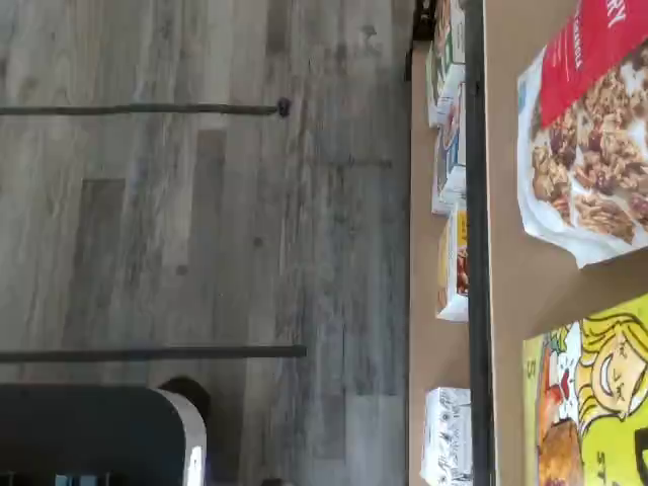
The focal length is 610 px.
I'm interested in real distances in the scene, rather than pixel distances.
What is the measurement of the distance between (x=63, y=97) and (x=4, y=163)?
144mm

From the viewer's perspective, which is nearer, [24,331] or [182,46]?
[24,331]

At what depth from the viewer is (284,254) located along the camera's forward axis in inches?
36.88

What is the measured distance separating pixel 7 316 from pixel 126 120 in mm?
357

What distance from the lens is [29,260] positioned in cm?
96.7

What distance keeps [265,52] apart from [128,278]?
430 mm

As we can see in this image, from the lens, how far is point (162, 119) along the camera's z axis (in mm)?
997

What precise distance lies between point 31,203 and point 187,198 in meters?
0.255

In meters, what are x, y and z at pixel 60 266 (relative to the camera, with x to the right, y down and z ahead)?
(-0.426, 0.020, 0.961)

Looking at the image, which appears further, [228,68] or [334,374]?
[228,68]

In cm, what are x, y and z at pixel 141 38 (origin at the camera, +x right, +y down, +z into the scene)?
(-32.1, -36.1, 103.1)

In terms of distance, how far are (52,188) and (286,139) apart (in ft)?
1.266

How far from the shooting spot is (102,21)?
3.420ft

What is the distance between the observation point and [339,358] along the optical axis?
0.895 meters

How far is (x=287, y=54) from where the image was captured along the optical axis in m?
1.009

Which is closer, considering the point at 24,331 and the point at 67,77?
the point at 24,331

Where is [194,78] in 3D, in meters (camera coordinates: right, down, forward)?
(-0.227, -0.289, 1.010)

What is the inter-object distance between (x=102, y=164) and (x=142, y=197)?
89 millimetres

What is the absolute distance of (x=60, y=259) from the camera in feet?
3.161

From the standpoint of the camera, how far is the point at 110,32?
103.8 centimetres

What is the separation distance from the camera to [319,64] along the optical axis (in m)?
1.000
